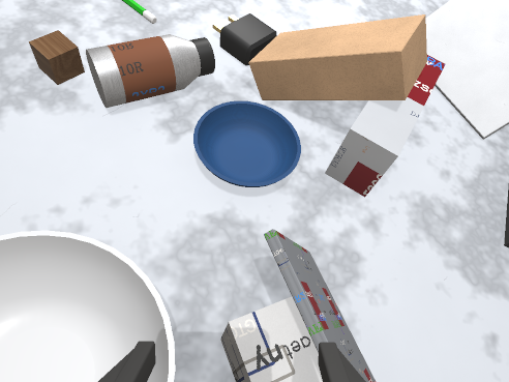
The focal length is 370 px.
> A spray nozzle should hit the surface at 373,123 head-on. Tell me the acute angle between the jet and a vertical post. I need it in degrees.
0°
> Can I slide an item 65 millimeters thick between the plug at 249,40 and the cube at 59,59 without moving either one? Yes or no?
Yes
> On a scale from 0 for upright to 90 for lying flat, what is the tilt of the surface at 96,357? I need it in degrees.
88°
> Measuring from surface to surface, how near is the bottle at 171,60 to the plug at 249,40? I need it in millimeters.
32 millimeters
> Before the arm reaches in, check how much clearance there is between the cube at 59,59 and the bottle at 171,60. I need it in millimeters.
14 millimeters
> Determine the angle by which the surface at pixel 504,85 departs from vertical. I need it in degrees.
51°
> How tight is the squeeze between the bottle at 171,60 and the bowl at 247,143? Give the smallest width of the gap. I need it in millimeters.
34 millimeters
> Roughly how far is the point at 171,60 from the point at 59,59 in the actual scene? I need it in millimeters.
89 millimeters
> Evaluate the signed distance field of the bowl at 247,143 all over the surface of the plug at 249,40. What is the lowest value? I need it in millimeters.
66 millimeters
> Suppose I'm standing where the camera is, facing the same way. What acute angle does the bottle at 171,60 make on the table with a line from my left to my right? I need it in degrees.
29°
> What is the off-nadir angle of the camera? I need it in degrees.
33°
